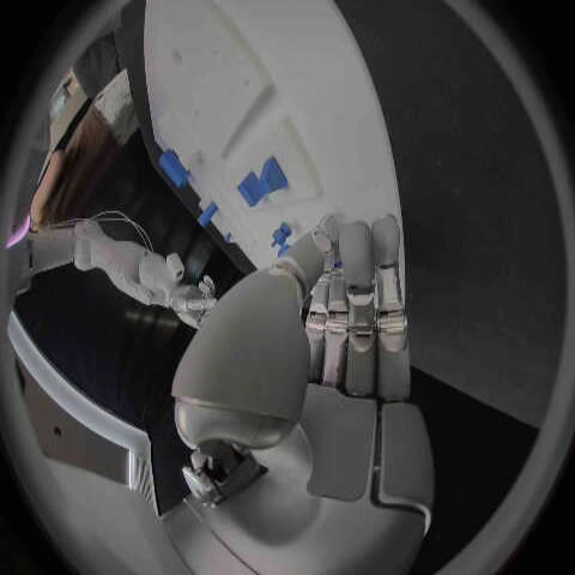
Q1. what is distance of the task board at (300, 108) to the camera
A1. around 2.8 inches

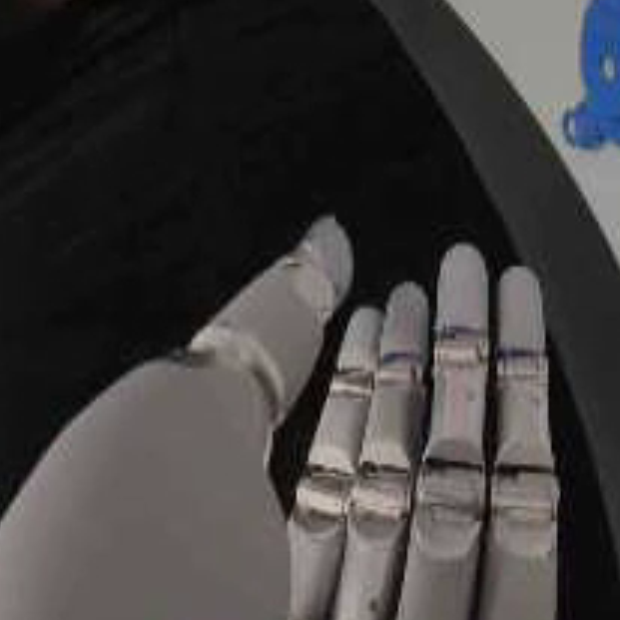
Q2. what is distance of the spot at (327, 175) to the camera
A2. around 34.7 inches

